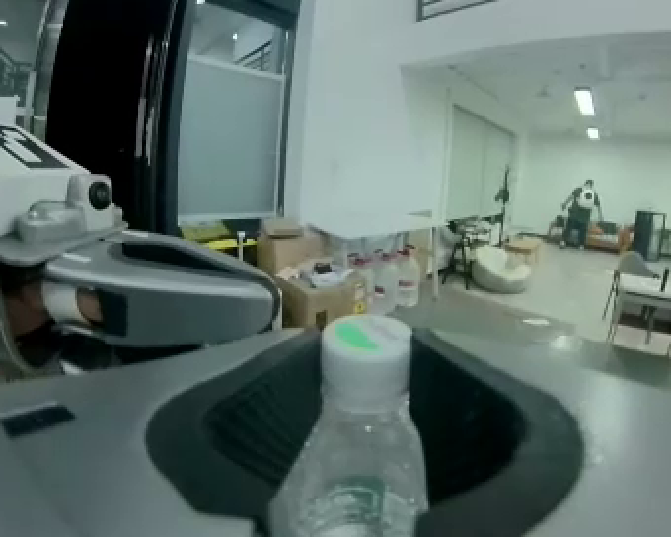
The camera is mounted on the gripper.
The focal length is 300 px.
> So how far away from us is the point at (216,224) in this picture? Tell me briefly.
From the lens, the point at (216,224) is about 238.7 centimetres away.
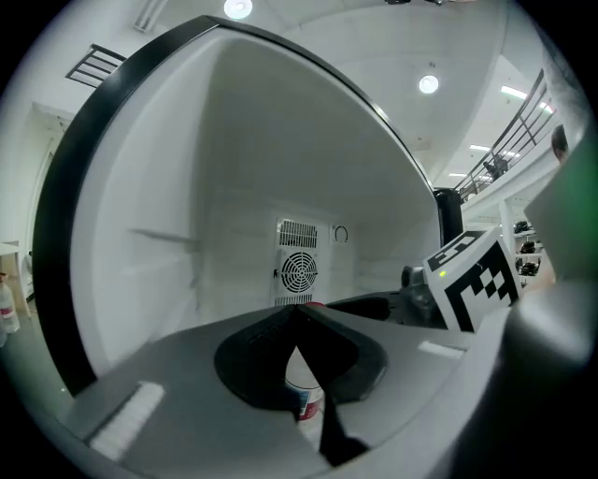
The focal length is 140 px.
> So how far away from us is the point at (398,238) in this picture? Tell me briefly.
From the lens, the point at (398,238) is about 27.0 centimetres away.
